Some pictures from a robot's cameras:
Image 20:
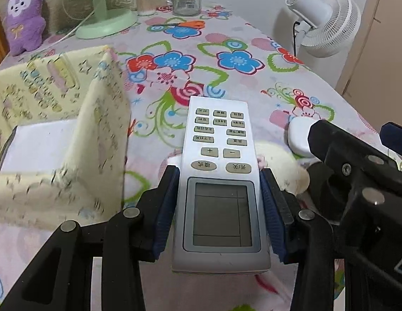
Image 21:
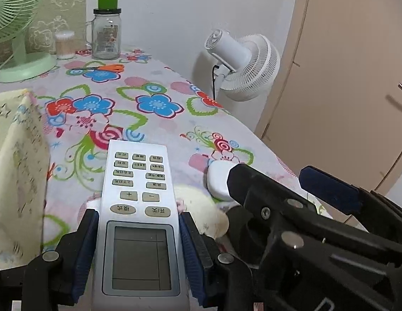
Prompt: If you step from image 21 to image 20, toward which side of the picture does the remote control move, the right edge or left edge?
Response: right edge

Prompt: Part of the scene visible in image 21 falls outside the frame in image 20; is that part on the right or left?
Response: right

